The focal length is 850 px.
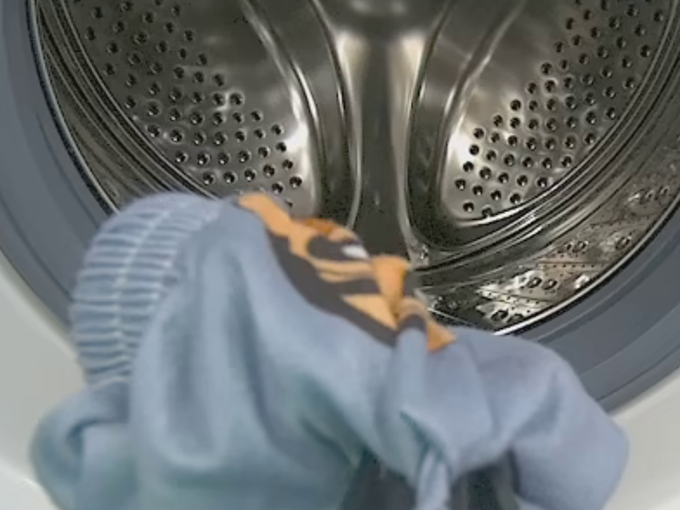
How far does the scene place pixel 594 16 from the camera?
0.602 m

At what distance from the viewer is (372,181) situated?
0.645 m

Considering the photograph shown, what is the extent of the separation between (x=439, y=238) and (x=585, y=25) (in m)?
0.192

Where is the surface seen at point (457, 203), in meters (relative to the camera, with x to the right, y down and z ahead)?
(0.092, -0.039, 0.661)

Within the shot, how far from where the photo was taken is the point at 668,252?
0.359 m

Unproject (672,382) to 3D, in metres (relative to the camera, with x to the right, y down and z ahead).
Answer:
(0.143, 0.055, 0.350)

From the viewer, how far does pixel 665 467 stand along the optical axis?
36.7 centimetres

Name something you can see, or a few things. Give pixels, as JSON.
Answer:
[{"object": "clothes", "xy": [280, 396]}]

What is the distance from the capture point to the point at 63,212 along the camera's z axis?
1.038 ft

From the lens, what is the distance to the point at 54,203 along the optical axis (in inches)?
12.28

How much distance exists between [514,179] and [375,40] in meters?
0.151

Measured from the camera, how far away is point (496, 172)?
0.654 m

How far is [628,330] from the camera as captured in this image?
34.9 centimetres
